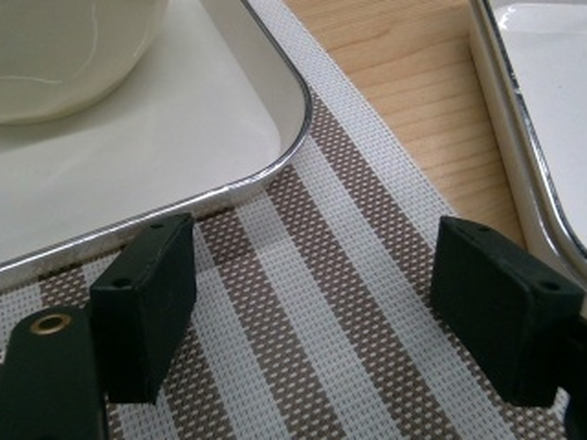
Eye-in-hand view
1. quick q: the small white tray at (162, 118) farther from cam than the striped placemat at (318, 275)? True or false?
true
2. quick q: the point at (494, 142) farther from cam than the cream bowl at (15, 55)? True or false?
true
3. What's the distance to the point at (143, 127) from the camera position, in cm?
13.0 centimeters
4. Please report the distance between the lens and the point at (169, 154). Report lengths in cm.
12.5 centimeters
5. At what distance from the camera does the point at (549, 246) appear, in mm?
95 millimeters
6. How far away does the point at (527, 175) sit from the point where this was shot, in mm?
105 millimeters
